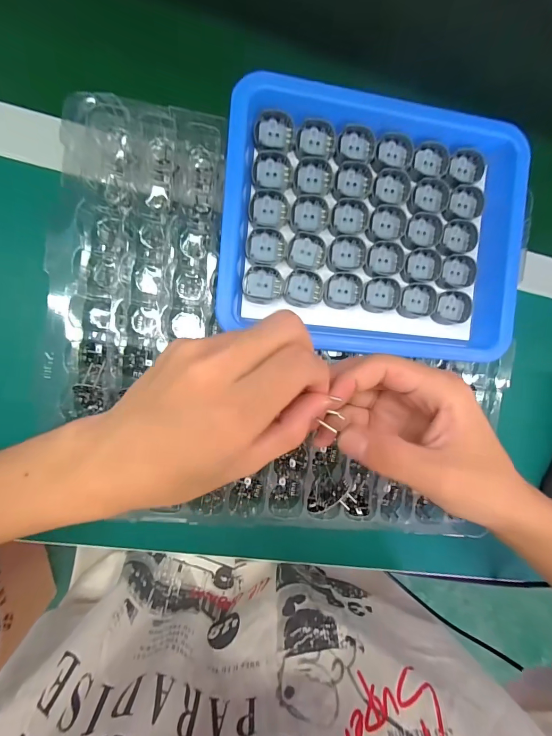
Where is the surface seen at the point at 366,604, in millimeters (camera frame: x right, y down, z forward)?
(76, 198, 274)

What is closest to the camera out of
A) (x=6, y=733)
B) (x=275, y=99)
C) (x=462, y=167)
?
(x=6, y=733)

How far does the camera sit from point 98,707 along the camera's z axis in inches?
7.47

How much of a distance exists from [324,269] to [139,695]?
0.292m

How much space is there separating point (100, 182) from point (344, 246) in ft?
0.624

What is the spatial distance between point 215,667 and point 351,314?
27.3 cm

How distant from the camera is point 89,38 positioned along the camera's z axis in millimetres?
995

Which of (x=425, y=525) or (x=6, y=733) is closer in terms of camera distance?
(x=6, y=733)

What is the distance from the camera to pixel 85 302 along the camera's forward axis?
0.250 metres

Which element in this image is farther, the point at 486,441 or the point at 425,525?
the point at 425,525

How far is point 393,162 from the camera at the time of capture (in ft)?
0.810

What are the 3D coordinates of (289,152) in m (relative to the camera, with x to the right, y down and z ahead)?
(0.009, -0.154, 0.235)

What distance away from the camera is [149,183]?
0.256 metres

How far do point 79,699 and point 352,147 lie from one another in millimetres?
394

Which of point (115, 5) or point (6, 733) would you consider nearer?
point (6, 733)

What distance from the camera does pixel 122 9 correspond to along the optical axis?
99.6cm

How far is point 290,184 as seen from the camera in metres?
0.237

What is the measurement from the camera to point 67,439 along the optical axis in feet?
0.522

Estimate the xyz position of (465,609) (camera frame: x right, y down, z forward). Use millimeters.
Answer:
(617, 785, 1065)

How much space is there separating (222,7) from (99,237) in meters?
1.277

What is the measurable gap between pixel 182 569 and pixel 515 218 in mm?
395

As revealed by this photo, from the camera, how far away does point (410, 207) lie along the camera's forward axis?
0.251 m

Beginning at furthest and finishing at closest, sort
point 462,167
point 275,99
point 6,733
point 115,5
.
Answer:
point 115,5, point 462,167, point 275,99, point 6,733
